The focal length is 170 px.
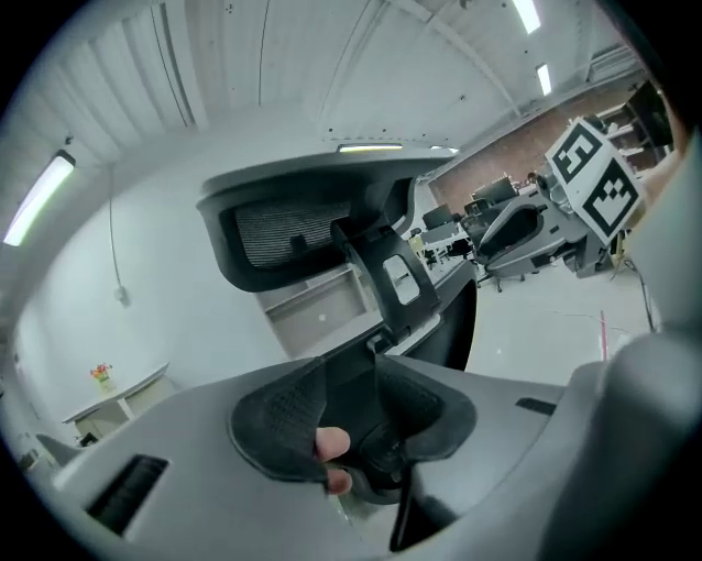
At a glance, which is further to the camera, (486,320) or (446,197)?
(446,197)

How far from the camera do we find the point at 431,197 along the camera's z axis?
495.9 centimetres

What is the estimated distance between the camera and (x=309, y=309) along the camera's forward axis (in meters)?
1.072

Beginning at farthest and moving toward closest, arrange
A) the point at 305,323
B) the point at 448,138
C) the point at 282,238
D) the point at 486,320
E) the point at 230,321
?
the point at 448,138
the point at 486,320
the point at 305,323
the point at 230,321
the point at 282,238

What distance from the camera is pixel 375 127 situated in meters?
2.019

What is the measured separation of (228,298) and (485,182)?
19.745 ft

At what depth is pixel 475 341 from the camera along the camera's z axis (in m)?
1.236

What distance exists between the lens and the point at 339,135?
6.493ft

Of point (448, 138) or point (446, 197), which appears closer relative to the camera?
point (448, 138)

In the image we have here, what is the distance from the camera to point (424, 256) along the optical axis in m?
3.691

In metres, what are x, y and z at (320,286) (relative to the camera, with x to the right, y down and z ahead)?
(-0.202, 0.041, 1.095)

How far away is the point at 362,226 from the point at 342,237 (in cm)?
2.4

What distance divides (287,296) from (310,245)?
34.78 inches

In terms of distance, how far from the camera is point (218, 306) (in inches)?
32.64

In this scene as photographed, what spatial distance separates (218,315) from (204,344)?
0.205 m

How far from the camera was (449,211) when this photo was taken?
243.1cm

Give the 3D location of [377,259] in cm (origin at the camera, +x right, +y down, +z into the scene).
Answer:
(2.6, -2.0, 15.6)

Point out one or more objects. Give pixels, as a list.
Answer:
- mesh headrest (296, 223)
